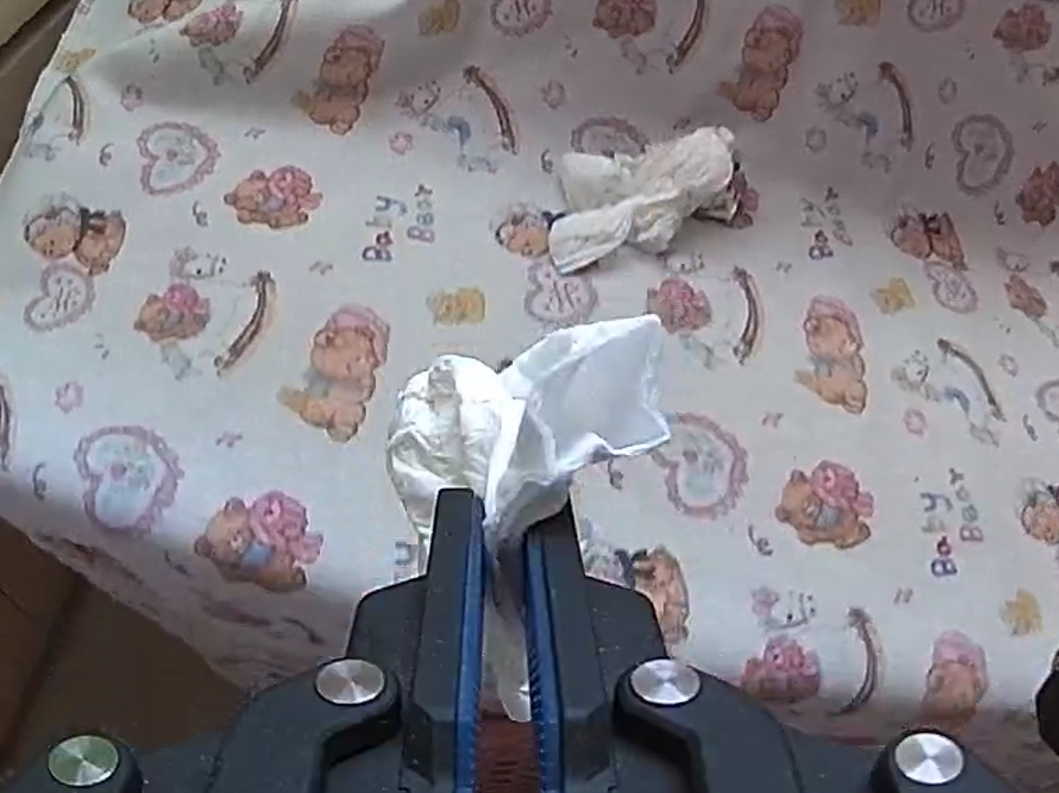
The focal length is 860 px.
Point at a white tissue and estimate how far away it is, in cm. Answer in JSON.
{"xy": [639, 201], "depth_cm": 29.8}
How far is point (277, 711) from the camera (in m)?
0.066
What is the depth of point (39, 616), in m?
0.517
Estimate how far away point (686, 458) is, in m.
0.249
